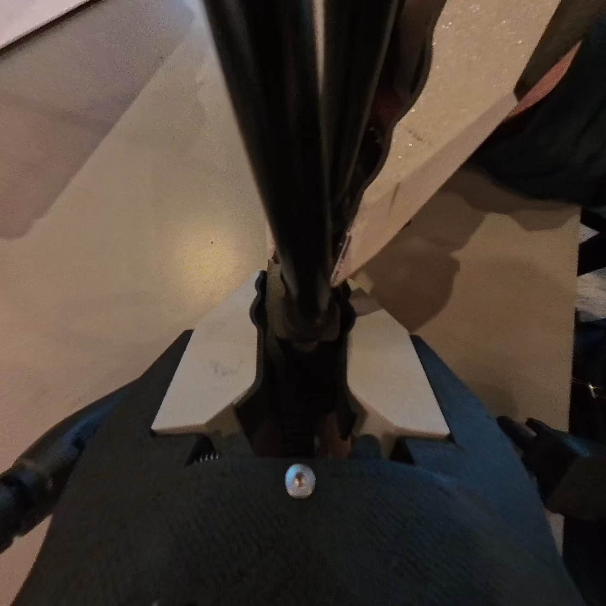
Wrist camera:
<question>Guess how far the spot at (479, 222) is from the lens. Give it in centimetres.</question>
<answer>The camera is 18.7 centimetres from the spot at (479, 222).</answer>
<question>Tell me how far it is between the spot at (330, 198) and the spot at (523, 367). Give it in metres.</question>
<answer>Estimated: 0.182 metres.</answer>
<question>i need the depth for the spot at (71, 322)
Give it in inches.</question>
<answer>I'd say 5.2 inches.</answer>
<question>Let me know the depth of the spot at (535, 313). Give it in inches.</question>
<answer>6.9 inches.</answer>
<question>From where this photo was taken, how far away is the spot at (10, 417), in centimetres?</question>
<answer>I'd estimate 11.9 centimetres.</answer>
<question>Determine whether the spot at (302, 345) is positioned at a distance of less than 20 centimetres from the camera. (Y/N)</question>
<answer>Y</answer>
